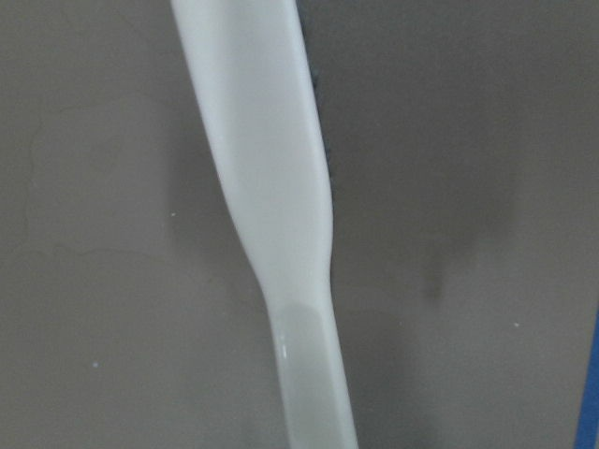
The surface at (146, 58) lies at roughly 191 millimeters from the camera.
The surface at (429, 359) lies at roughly 216 millimeters from the camera.
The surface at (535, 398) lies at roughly 215 millimeters from the camera.
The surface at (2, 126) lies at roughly 206 millimeters from the camera.
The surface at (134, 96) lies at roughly 196 millimeters from the camera.
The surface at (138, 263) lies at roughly 217 millimeters from the camera.
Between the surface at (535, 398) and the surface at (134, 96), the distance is 242 millimeters.
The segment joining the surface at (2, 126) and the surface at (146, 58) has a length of 80 millimeters.
